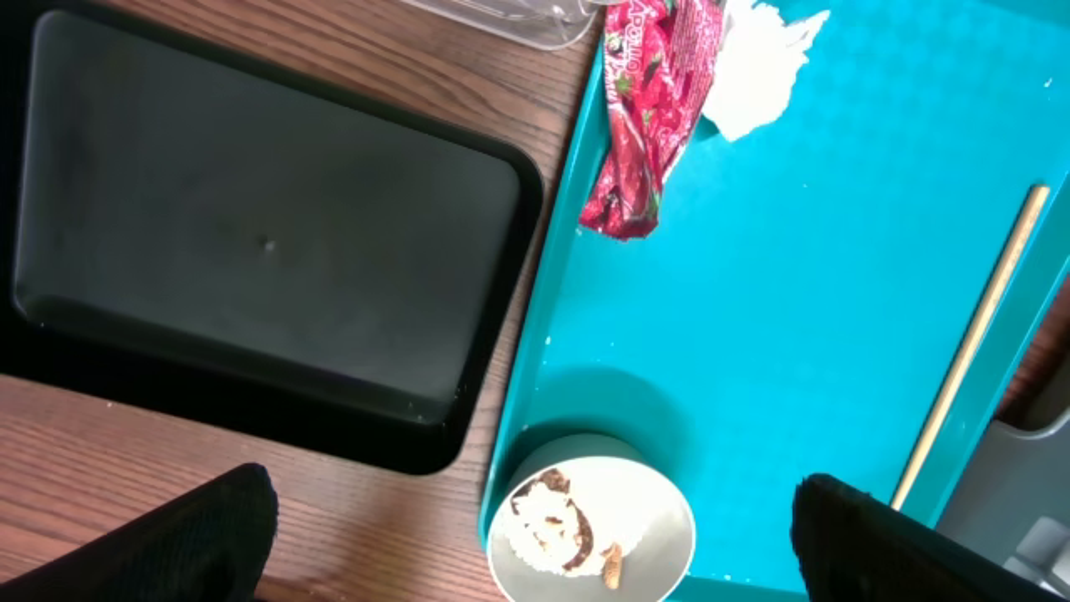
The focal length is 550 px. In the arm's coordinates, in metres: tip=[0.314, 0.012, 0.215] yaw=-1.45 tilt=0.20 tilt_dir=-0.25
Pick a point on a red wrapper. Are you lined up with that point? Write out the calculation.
Red wrapper: pixel (662, 32)
Going straight down, the gripper lands at: (506, 260)
Error right in the image: about 0.073 m
Error up in the image: about 0.114 m
Image right, in the arm's axes = (cos(yaw), sin(yaw)) = (cos(-1.45), sin(-1.45)) = (0.121, -0.993)
Image up, in the arm's axes = (-sin(yaw), cos(yaw)) = (0.993, 0.121)
Move = error right * image right + error up * image up = 0.073 * (0.121, -0.993) + 0.114 * (0.993, 0.121) = (0.122, -0.059) m
Goal = tip + move = (0.314, 0.012) + (0.122, -0.059) = (0.436, -0.047) m
Distance to move = sqrt(0.122^2 + (-0.059)^2) = 0.136 m
Lined up (within 0.02 m)? 0.136 >= 0.02, so no
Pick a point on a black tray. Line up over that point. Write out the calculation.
Black tray: pixel (264, 231)
Going straight down, the gripper lands at: (506, 260)
Error right in the image: about -0.131 m
Error up in the image: about 0.016 m
Image right, in the arm's axes = (cos(yaw), sin(yaw)) = (cos(-1.45), sin(-1.45)) = (0.121, -0.993)
Image up, in the arm's axes = (-sin(yaw), cos(yaw)) = (0.993, 0.121)
Move = error right * image right + error up * image up = -0.131 * (0.121, -0.993) + 0.016 * (0.993, 0.121) = (0.000, 0.132) m
Goal = tip + move = (0.314, 0.012) + (0.000, 0.132) = (0.314, 0.144) m
Distance to move = sqrt(0.000^2 + 0.132^2) = 0.132 m
Lined up already (within 0.02 m)? 0.132 >= 0.02, so no
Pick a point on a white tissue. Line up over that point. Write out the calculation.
White tissue: pixel (759, 64)
Going straight down, the gripper lands at: (506, 260)
Error right in the image: about 0.119 m
Error up in the image: about 0.101 m
Image right, in the arm's axes = (cos(yaw), sin(yaw)) = (cos(-1.45), sin(-1.45)) = (0.121, -0.993)
Image up, in the arm's axes = (-sin(yaw), cos(yaw)) = (0.993, 0.121)
Move = error right * image right + error up * image up = 0.119 * (0.121, -0.993) + 0.101 * (0.993, 0.121) = (0.115, -0.106) m
Goal = tip + move = (0.314, 0.012) + (0.115, -0.106) = (0.429, -0.094) m
Distance to move = sqrt(0.115^2 + (-0.106)^2) = 0.156 m
Lined up already (within 0.02 m)? 0.156 >= 0.02, so no
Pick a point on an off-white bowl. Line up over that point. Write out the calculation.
Off-white bowl: pixel (592, 457)
Going straight down, the gripper lands at: (506, 260)
Error right in the image: about 0.049 m
Error up in the image: about -0.107 m
Image right, in the arm's axes = (cos(yaw), sin(yaw)) = (cos(-1.45), sin(-1.45)) = (0.121, -0.993)
Image up, in the arm's axes = (-sin(yaw), cos(yaw)) = (0.993, 0.121)
Move = error right * image right + error up * image up = 0.049 * (0.121, -0.993) + (-0.107) * (0.993, 0.121) = (-0.100, -0.062) m
Goal = tip + move = (0.314, 0.012) + (-0.100, -0.062) = (0.214, -0.050) m
Distance to move = sqrt((-0.100)^2 + (-0.062)^2) = 0.118 m
Lined up already (within 0.02 m)? 0.118 >= 0.02, so no
